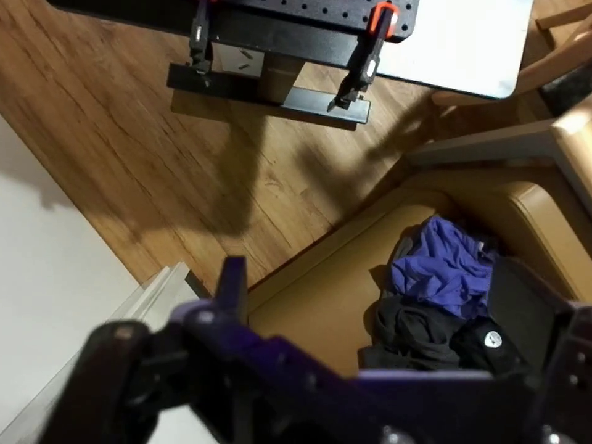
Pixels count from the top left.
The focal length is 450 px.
Q1. What's the depth of the point at [1, 172] in this frame?
A1. 41.5 in

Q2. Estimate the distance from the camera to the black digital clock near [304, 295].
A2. not visible

Q3. Point to the floor, then give the depth in inches.
A3. [285, 166], 54.1 in

Q4. what depth is the point at [425, 189] at
A4. 43.1 in

